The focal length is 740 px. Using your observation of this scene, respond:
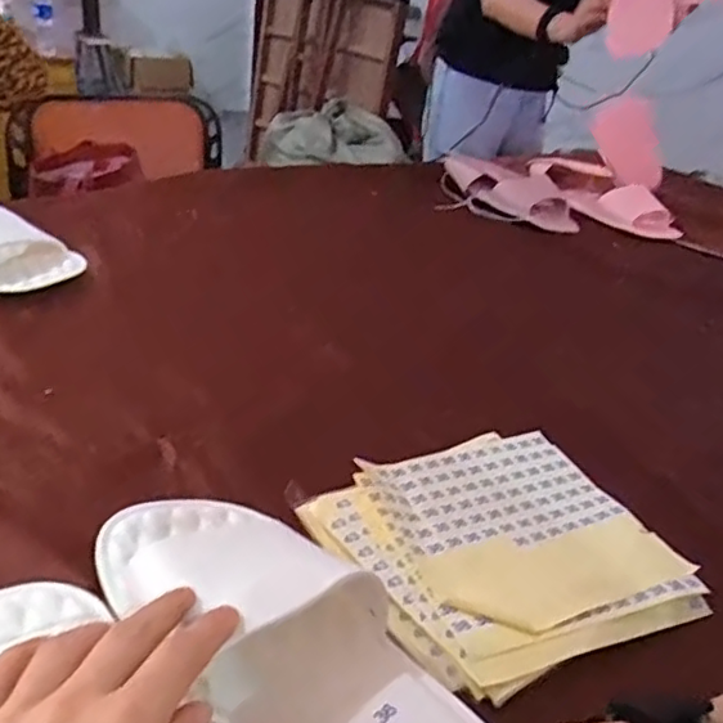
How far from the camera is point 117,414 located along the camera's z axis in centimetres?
54.3

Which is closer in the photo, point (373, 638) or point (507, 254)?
point (373, 638)

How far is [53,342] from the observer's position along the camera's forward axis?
0.620 meters

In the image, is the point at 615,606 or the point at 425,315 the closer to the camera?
the point at 615,606

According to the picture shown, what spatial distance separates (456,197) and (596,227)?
0.228 m

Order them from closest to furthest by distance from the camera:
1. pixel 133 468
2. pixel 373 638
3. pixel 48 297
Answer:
pixel 373 638 → pixel 133 468 → pixel 48 297

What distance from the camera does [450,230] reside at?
3.919ft

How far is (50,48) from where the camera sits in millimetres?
2392

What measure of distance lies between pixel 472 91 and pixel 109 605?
143.0cm

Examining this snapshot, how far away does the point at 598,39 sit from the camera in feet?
4.665

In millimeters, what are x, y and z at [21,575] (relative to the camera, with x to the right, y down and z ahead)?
(-185, 117, 403)

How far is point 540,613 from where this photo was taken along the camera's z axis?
40.7 centimetres

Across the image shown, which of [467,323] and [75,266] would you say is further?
[467,323]

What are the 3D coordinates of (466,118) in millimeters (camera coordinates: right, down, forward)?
(226, -523, 1598)

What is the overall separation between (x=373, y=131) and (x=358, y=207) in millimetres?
1738

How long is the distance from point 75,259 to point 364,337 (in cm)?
66.3

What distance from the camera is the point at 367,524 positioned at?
463mm

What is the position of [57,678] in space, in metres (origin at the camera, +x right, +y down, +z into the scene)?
(-0.110, 0.115, 0.268)

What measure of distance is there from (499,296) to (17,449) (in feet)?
2.973

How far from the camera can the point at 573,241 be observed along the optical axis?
1164mm

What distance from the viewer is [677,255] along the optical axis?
3.914 feet

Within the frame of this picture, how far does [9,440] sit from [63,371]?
104mm

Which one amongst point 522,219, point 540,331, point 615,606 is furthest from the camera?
point 540,331
